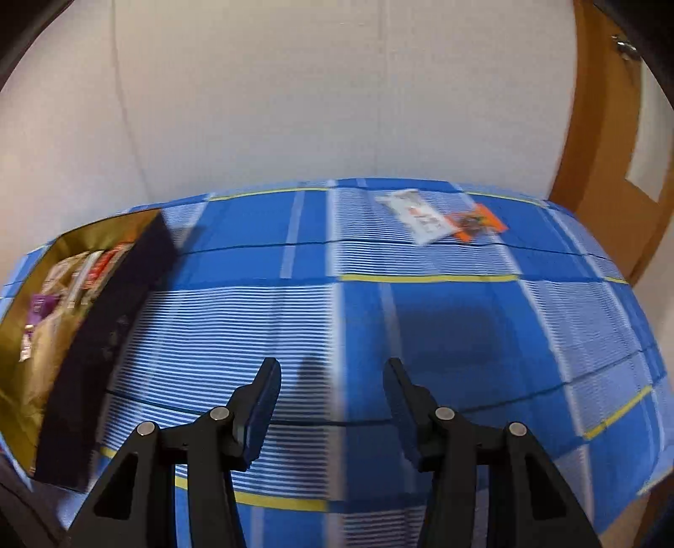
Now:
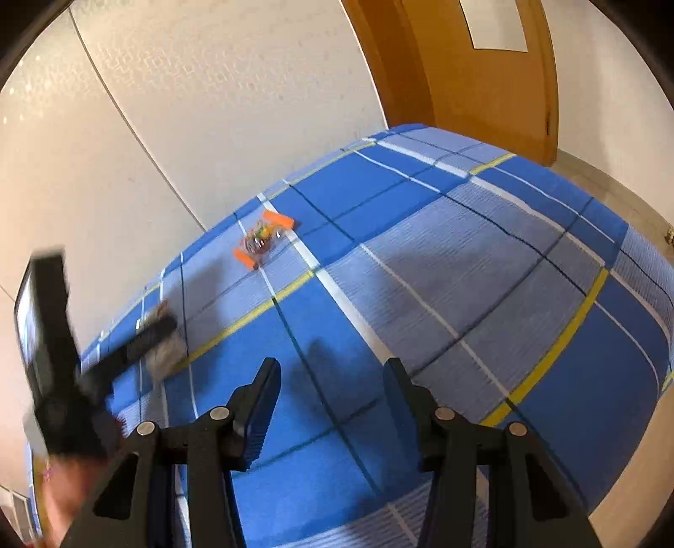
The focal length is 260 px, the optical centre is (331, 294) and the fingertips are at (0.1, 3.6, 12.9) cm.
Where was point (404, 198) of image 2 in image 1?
[568, 267]
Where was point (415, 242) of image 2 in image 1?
[576, 301]
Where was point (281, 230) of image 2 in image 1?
[488, 228]
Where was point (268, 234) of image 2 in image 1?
[484, 225]
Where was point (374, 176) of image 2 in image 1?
[550, 236]
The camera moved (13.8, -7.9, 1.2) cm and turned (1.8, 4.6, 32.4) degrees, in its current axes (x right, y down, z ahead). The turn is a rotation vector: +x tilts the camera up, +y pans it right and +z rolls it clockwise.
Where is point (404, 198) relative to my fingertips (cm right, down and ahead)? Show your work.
Match in image 1: (568, 267)
Lens distortion: too large to triangulate
Estimated depth ≈ 21.9 cm
Right of the camera ≈ 6.7 cm
Down from the camera ≈ -8.8 cm
Offset = (right, down, depth) - fingertips = (6.7, -8.8, 21.9) - (0.1, 3.6, 12.9) = (6.6, -12.4, 9.0) cm
If I closed now, would that point be between the fingertips? no
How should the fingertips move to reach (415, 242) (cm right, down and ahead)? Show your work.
Match in image 1: (576, 301)
Lens distortion: too large to triangulate
Estimated depth ≈ 18.3 cm
Right of the camera ≈ 6.2 cm
Down from the camera ≈ -3.9 cm
Offset = (right, down, depth) - fingertips = (6.2, -3.9, 18.3) - (0.1, 3.6, 12.9) = (6.1, -7.5, 5.4) cm
If I closed now, would that point be between the fingertips? no
